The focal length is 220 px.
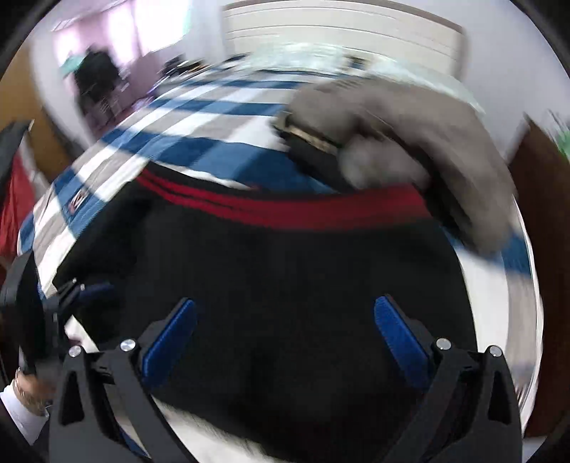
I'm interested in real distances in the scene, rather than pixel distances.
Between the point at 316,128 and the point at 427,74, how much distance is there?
1.013 meters

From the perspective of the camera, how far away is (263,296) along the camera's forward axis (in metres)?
0.200

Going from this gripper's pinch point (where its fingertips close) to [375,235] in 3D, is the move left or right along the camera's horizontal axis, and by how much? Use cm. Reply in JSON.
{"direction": "right", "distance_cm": 9.4}

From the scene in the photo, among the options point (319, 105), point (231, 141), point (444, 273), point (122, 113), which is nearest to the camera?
point (444, 273)

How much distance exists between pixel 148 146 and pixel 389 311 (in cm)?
76.8

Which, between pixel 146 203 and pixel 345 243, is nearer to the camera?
pixel 345 243

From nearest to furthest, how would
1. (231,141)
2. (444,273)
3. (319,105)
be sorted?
(444,273)
(319,105)
(231,141)

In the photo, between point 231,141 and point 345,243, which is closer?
point 345,243

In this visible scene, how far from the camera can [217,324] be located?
0.187 m

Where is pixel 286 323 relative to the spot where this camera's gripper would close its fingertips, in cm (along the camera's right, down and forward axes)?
(-0.2, 4.2, 5.7)

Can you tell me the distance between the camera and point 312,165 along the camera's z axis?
1.278 feet

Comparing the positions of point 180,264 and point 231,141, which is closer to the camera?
point 180,264

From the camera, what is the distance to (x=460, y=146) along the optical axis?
242mm

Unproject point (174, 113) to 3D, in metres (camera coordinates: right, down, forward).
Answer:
(-0.479, -0.526, 0.722)

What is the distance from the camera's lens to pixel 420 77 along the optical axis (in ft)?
2.387

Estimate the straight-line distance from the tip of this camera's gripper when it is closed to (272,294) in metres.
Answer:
0.075

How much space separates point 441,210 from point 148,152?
77.6 centimetres

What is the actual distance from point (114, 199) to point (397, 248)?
0.417 m

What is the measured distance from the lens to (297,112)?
0.387 m

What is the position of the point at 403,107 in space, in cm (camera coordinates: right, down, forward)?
(19.8, -22.3, 28.4)

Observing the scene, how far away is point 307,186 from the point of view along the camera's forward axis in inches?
16.12

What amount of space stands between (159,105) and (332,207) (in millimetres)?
1089

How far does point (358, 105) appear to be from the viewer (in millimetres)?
308

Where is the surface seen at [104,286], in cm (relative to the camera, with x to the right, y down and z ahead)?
(-22.6, 6.1, 19.2)

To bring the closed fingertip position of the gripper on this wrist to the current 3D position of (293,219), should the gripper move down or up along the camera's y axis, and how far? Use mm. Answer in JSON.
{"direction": "up", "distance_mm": 56}

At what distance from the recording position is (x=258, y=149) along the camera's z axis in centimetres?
49.3

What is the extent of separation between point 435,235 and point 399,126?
19.8cm
